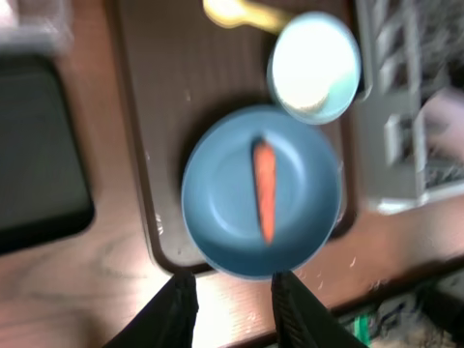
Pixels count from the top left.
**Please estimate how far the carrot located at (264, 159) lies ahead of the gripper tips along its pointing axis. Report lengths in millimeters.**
284 millimeters ahead.

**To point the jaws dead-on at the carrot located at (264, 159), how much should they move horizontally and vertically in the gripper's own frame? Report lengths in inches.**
Move the gripper 1.6 inches right and 3.2 inches down.

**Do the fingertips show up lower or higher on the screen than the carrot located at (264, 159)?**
The fingertips are lower in the frame.

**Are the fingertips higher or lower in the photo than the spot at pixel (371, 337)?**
In the photo, the fingertips appear higher than the spot at pixel (371, 337).

